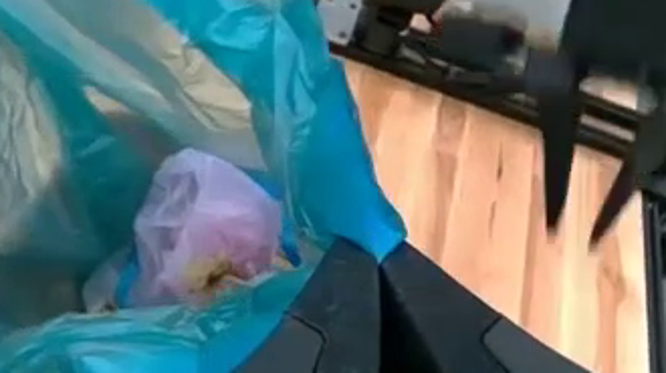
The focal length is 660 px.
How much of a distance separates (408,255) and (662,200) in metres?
0.796

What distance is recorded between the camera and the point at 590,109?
2.690ft

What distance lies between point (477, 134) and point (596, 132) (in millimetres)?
156

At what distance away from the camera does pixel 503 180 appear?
74.9 centimetres

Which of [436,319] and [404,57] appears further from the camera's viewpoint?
[404,57]

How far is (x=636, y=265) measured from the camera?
730 millimetres

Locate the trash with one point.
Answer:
(204,228)

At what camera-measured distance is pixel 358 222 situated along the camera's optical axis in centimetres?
10.8

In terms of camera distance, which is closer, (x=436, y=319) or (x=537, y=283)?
(x=436, y=319)

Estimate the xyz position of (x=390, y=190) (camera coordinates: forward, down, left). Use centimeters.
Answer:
(70.5, 0.4, -6.1)

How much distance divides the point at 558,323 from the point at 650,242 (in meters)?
0.174

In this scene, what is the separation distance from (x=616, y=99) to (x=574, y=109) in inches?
22.95

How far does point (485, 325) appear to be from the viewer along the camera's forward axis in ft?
0.239

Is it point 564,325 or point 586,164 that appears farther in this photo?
point 586,164

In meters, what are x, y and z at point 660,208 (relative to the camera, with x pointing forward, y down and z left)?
(0.795, 0.026, -0.395)

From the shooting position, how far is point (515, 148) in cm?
78.0

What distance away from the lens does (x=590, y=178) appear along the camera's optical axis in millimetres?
782

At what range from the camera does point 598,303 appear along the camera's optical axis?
2.271 feet
